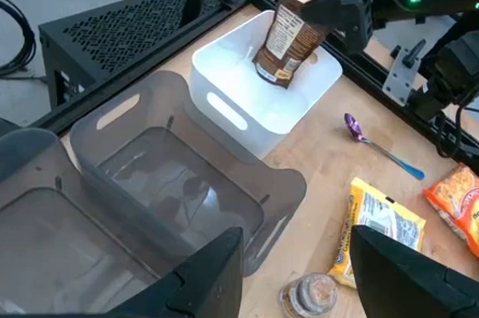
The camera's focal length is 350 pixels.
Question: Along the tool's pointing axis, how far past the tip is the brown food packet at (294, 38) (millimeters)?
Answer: 407 millimeters

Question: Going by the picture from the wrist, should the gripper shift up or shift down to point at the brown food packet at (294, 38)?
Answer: Up

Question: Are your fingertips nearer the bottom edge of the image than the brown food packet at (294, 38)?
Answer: Yes

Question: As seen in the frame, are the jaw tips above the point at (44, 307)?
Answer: Yes

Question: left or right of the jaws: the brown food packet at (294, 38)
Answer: Right

